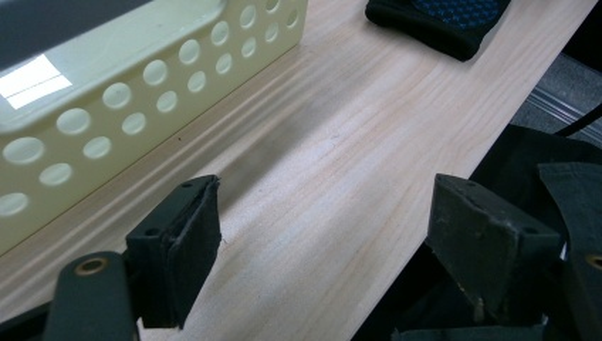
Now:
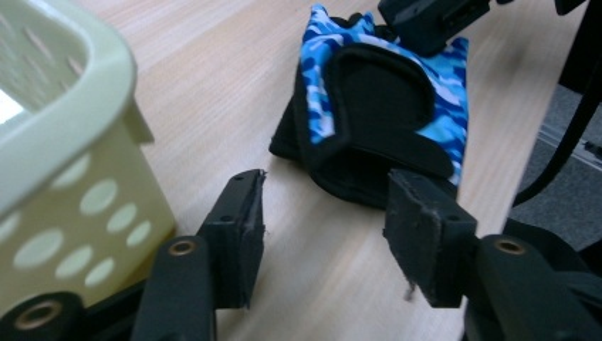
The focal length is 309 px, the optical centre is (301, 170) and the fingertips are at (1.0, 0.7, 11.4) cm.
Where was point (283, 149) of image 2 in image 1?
[378, 4]
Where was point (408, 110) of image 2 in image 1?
out of view
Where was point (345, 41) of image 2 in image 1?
out of view
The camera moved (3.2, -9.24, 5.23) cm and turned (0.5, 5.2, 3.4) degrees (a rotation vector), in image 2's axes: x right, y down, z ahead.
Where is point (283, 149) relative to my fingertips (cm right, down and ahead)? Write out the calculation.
Same point in image 1: (378, 4)
Lens distortion: small
Corrected for the turn = (378, 4) rotated by (-0.5, -5.2, -3.4) degrees = (339, 7)
Disparity in y = 7 - 149 = -142 px
Pixels from centre = 7 - 170 = -163 px
Depth = (focal length * move down - pixels from centre * move ahead) / disparity = (309 * (-9.24) - (-163) * 5.23) / (-142) = (-2855.16 - (-852.49)) / (-142) = -2002.67 / (-142) = 14.1 cm
Right of the camera = (x - centre x) * depth / focal length = (283 - 301) * 14.1 / 309 = -0.8 cm
Down from the camera = (y - centre y) * depth / focal length = (149 - 170) * 14.1 / 309 = -1.0 cm
Offset = (right, down, depth) - fingertips = (-0.8, -1.0, 14.1) - (1.0, 0.7, 11.4) = (-1.8, -1.7, 2.7) cm
Would the fingertips close on that exact spot? no
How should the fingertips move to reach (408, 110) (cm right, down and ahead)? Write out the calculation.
Same point in image 1: out of view, so can't triangulate
Depth by eye ~ 13.8 cm
Right of the camera = (x - centre x) * depth / focal length = (408 - 301) * 13.8 / 309 = 4.8 cm
Down from the camera = (y - centre y) * depth / focal length = (110 - 170) * 13.8 / 309 = -2.7 cm
Offset = (right, down, depth) - fingertips = (4.8, -2.7, 13.8) - (1.0, 0.7, 11.4) = (3.8, -3.4, 2.4) cm
Would the fingertips close on that exact spot? no
